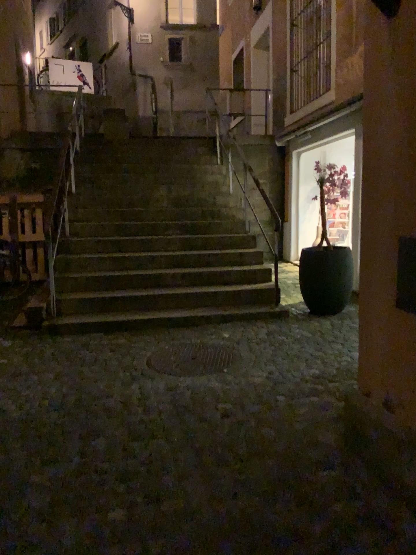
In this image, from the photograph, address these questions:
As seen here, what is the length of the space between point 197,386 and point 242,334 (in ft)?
3.85

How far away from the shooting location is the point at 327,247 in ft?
15.3

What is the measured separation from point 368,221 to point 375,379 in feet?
2.32

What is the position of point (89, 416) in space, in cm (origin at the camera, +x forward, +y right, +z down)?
(264, -68, 84)

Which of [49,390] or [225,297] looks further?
[225,297]

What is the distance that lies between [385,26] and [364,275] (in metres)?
1.03

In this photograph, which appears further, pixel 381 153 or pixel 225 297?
pixel 225 297

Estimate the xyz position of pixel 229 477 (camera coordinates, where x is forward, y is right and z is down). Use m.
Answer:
(2.08, 0.10, 0.93)

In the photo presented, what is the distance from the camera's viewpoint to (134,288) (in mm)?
4883

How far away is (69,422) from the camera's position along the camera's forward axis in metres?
2.57

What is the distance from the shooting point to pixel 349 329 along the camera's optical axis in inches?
161

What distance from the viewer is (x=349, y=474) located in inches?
80.9

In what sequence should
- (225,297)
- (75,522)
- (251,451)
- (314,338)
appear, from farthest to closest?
(225,297) → (314,338) → (251,451) → (75,522)

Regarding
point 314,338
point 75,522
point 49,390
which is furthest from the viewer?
point 314,338

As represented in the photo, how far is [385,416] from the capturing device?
1964 millimetres

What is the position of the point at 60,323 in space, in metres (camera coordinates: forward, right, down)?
(4.31, -1.38, 0.49)

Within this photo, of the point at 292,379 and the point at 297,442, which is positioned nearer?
the point at 297,442

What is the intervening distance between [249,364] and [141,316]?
147 centimetres

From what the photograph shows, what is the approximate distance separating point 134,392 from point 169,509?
1.15 m

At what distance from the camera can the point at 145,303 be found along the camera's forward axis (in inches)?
185

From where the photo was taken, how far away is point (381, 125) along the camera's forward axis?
6.24ft

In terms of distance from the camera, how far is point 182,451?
7.50 ft

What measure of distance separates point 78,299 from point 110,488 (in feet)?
9.41
